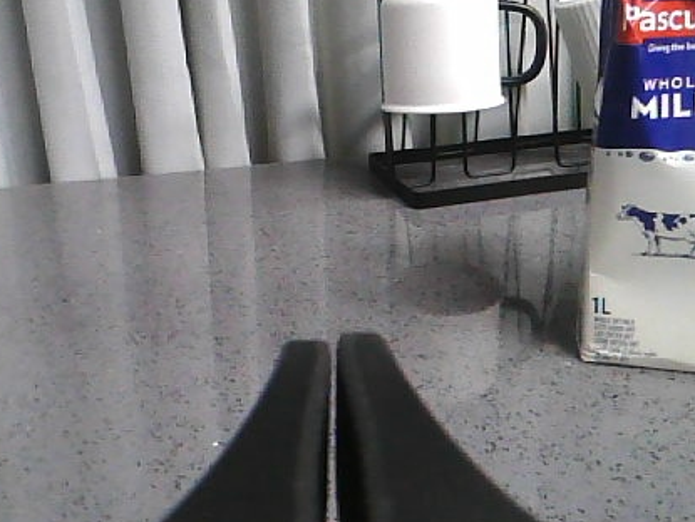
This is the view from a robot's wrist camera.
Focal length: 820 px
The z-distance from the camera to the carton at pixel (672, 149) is 351 millimeters.
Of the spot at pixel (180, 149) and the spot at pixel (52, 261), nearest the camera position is the spot at pixel (52, 261).
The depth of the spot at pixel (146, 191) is 713 millimeters.
